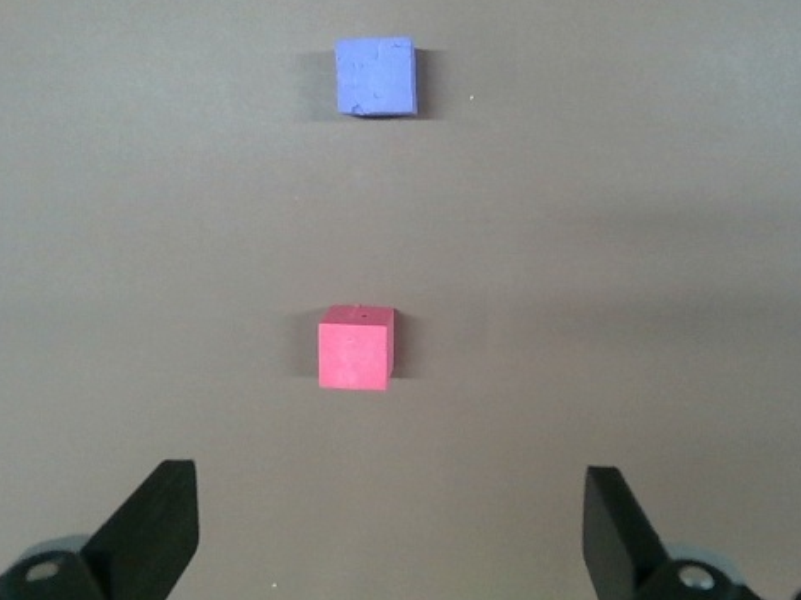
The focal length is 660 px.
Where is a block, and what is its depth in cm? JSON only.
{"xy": [377, 68], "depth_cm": 52.8}
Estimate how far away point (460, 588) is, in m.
0.670
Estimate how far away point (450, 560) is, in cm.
66.5
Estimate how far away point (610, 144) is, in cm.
58.8
